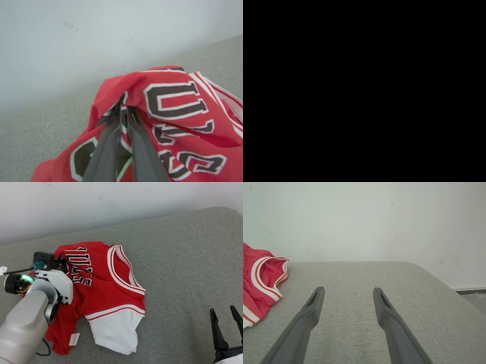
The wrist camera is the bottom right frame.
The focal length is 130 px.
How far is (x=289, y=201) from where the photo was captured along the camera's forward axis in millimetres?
459

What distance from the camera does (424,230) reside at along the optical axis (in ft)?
2.13

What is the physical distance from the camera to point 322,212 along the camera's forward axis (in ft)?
1.66

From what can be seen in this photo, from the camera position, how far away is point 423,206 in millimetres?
589

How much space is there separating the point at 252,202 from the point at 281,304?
19.31 inches

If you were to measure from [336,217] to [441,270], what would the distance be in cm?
68.4

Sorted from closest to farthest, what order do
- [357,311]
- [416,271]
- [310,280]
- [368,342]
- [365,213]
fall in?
[368,342], [357,311], [310,280], [416,271], [365,213]

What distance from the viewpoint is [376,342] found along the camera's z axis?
18.8cm

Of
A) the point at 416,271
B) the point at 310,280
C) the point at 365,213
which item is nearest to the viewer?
the point at 310,280

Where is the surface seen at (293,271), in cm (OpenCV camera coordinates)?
(-20.3, -0.4, 33.4)

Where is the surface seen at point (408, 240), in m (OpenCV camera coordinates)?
(0.220, -0.163, 0.656)

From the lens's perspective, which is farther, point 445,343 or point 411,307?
point 411,307

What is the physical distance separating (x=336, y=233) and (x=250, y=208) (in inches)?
14.26

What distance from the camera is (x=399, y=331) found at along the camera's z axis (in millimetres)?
70

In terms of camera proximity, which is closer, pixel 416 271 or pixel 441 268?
pixel 416 271

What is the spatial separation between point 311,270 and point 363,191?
38.9cm

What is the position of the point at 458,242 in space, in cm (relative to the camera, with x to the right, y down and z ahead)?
(50.9, -16.8, 72.7)

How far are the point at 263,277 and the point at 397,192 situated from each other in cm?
57.7

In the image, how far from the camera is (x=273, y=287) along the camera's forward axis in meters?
0.23

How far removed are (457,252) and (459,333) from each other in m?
0.68

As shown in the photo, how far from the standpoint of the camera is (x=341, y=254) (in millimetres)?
615

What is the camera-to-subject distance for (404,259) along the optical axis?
70.8cm

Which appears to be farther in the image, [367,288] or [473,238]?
[473,238]
